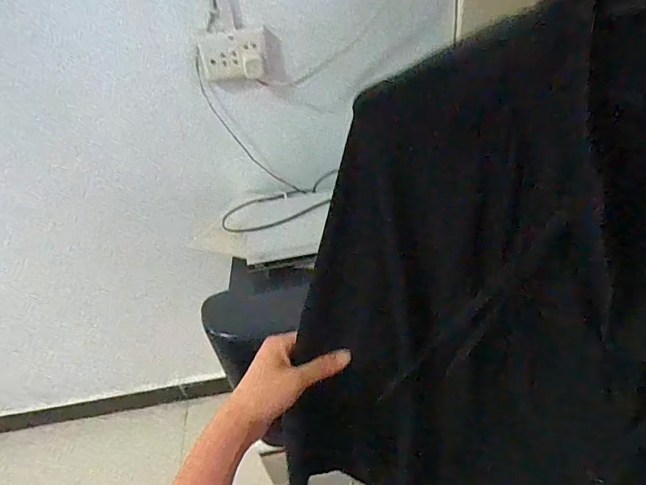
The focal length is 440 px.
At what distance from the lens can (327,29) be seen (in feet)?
2.85

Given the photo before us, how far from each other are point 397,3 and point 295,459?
82.8 centimetres

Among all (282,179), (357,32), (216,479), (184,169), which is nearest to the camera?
(216,479)

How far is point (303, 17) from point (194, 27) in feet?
0.72

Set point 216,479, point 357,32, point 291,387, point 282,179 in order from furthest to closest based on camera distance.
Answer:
point 282,179 > point 357,32 > point 291,387 > point 216,479

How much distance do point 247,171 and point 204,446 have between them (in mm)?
777

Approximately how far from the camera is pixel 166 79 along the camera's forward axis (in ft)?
2.81

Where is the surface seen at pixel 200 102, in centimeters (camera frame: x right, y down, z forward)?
(-26.2, -29.7, 93.0)

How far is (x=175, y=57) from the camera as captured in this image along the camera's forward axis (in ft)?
2.82

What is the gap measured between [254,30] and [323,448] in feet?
2.56

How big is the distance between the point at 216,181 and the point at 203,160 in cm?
6.1

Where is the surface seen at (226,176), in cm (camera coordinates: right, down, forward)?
(-23.1, -15.9, 104.3)

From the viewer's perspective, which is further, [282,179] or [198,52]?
[282,179]

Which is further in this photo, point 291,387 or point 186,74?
point 186,74

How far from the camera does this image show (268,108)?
0.95 metres

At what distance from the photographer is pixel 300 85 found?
0.93m

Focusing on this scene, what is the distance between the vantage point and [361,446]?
742mm

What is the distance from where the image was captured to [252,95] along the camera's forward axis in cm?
92.8

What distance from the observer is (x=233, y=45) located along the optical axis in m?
0.86

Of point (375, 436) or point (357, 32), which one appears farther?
point (357, 32)

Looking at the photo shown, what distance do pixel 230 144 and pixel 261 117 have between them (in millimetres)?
107

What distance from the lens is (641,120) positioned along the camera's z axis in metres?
0.68

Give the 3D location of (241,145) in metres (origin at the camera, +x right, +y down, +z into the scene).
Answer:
(-0.189, -0.226, 1.015)
